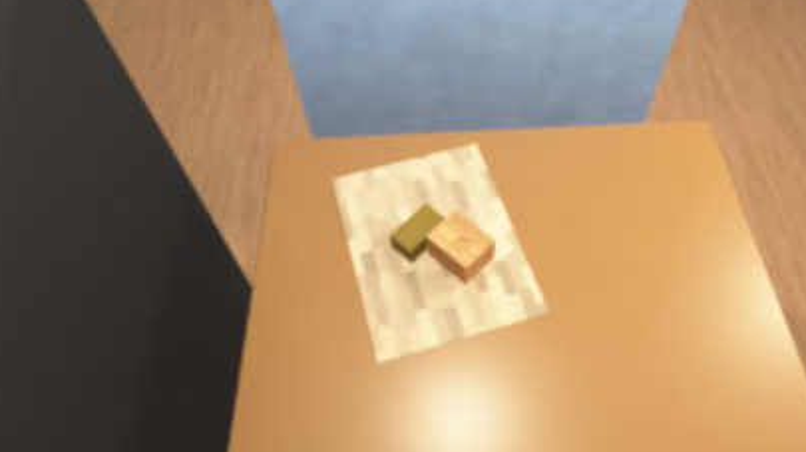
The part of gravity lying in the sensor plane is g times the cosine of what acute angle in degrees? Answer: About 57 degrees
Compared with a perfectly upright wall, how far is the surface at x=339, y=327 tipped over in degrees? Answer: About 90 degrees
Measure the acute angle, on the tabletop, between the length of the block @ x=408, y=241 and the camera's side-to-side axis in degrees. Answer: About 45 degrees
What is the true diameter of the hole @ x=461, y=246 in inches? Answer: About 1 inch
